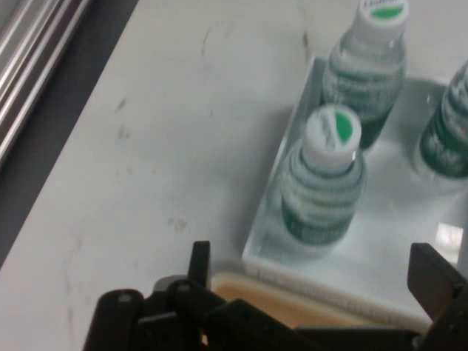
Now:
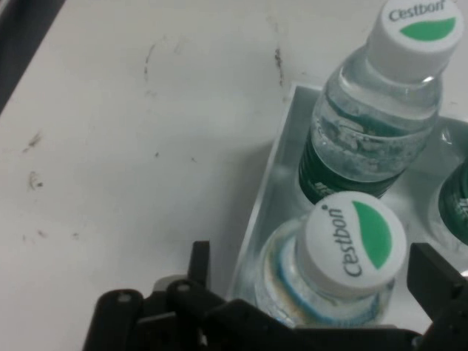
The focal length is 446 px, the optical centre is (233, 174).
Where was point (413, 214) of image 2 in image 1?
[404, 156]
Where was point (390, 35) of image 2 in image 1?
[364, 17]
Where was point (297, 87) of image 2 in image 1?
[315, 58]
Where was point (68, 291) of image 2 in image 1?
[148, 207]
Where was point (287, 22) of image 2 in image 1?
[313, 11]
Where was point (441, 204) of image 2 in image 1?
[421, 144]
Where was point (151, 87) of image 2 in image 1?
[206, 63]
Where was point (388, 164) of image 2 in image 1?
[373, 106]
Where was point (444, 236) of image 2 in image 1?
[424, 169]
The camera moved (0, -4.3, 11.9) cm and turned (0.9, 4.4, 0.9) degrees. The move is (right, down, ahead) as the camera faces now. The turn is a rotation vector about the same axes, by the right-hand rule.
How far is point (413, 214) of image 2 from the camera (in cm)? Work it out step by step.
Same point in image 1: (404, 156)
Lens distortion: small
Without the rotation = (404, 156) rotated by (-0.9, -4.4, -0.9) degrees = (365, 161)
Disparity in y = 161 − 214 = -53 px
Pixels from centre = 161 − 174 = -13 px
Depth = (focal length × move down − pixels from centre × move ahead) / disparity = (446 × (-4.3) − (-13) × 11.9) / (-53) = (-1917.8 − (-154.7)) / (-53) = -1763.1 / (-53) = 33.3 cm
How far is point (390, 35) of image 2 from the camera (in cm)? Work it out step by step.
Same point in image 1: (364, 17)
Lens distortion: small
Without the rotation = (364, 17) rotated by (-0.9, -4.4, -0.9) degrees = (325, 26)
Disparity in x = 325 − 390 = -65 px
Pixels from centre = 325 − 233 = 92 px
Depth = (focal length × move right − pixels from centre × move ahead) / disparity = (446 × 0 − 92 × 11.9) / (-65) = (0 − 1094.8) / (-65) = -1094.8 / (-65) = 16.8 cm
